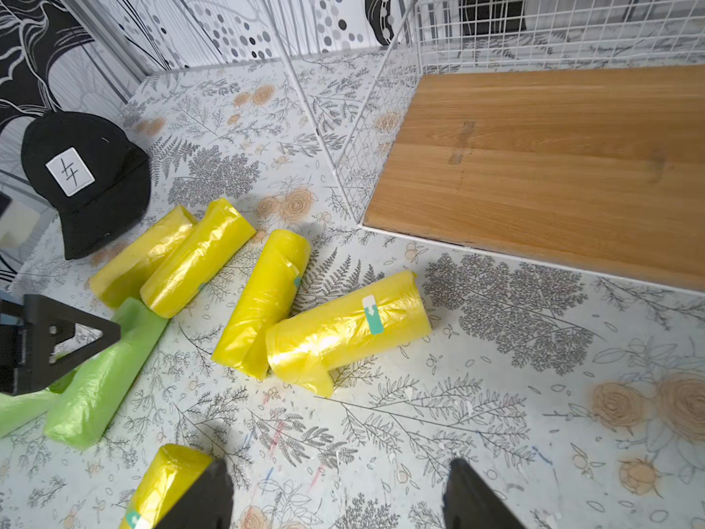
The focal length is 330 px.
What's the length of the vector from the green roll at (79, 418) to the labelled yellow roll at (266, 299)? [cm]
It comes to 22.4 cm.
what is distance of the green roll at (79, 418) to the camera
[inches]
The depth is 12.7 in.
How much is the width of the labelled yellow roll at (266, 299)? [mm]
46 mm
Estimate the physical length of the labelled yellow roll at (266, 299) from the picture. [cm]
It comes to about 12.7 cm.
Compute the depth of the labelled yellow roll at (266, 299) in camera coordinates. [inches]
Maybe 11.7 in.
